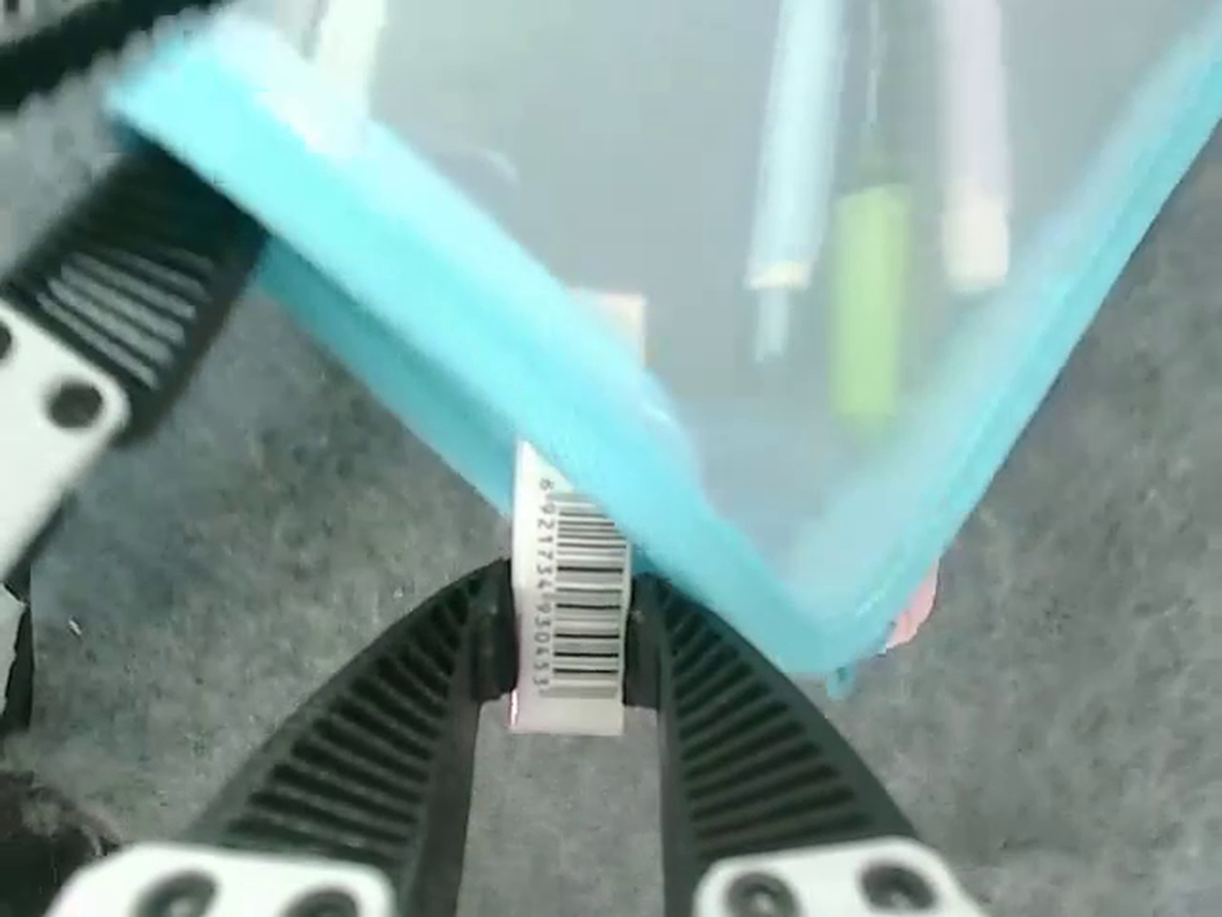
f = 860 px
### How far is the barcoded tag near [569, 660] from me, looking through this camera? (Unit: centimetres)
12.7

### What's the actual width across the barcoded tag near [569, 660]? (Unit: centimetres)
1.7

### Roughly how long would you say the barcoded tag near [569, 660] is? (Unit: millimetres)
36

